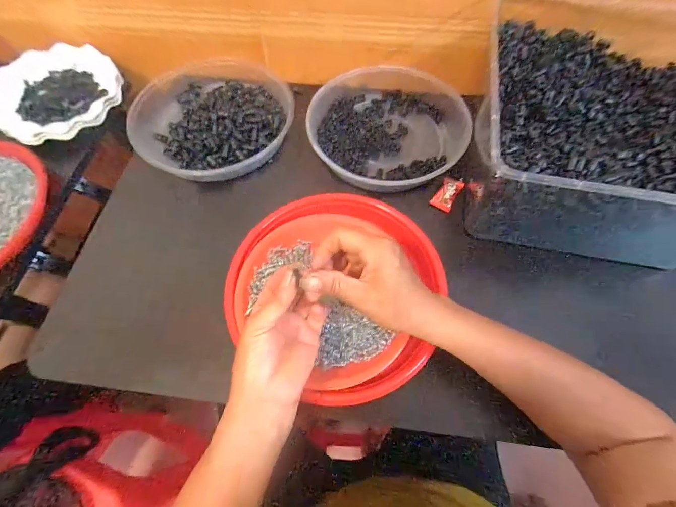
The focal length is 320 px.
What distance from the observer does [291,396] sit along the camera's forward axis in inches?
10.20

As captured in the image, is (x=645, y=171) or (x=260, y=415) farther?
(x=645, y=171)

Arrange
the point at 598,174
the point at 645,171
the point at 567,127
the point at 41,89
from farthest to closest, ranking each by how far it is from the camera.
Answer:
the point at 41,89 → the point at 567,127 → the point at 645,171 → the point at 598,174

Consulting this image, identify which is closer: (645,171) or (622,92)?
(645,171)

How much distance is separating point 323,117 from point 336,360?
1.174 ft

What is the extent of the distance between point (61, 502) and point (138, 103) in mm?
652

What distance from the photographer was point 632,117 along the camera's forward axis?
41.4 cm

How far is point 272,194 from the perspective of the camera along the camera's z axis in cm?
48.1

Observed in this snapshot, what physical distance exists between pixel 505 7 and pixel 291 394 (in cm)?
67.4

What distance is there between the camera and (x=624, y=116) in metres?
0.419

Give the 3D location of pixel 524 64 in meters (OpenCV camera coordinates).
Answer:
(0.234, -0.237, 0.401)

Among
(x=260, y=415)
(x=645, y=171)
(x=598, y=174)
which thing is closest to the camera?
(x=260, y=415)

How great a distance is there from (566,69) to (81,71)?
73.2 cm

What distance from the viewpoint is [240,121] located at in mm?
472

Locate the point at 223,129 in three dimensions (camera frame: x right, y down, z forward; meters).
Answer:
(-0.164, -0.178, 0.459)

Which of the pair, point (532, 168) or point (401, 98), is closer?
point (532, 168)

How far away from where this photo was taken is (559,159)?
13.31 inches

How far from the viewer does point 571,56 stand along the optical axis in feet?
1.327

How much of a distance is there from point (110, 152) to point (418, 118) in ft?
1.681

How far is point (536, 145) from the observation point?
0.364 m

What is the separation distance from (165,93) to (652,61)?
715mm

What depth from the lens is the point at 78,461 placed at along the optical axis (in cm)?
55.0

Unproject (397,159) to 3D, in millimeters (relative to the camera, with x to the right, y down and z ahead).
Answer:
(87, -137, 468)
